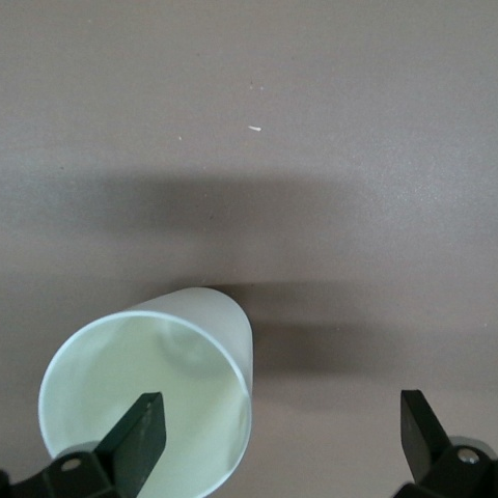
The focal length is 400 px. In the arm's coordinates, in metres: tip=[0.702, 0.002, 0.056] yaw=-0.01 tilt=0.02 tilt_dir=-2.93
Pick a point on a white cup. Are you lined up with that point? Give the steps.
White cup: pixel (183, 344)
Spot straight below the gripper: (289, 345)
Gap right in the picture ≈ -0.059 m
Gap up in the picture ≈ 0.001 m
Picture right, in the arm's axes = (cos(yaw), sin(yaw)) = (cos(-0.01), sin(-0.01)) = (1.000, -0.010)
Picture up, in the arm's axes = (-sin(yaw), cos(yaw)) = (0.010, 1.000)
Move = gap right · picture right + gap up · picture up = -0.059 · (1.000, -0.010) + 0.001 · (0.010, 1.000) = (-0.059, 0.002) m
Target = tip + move = (0.702, 0.002) + (-0.059, 0.002) = (0.643, 0.004) m
Distance to move = √((-0.059)² + 0.002²) = 0.059 m
Lined up (within 0.02 m)? 0.059 ≥ 0.02, so no
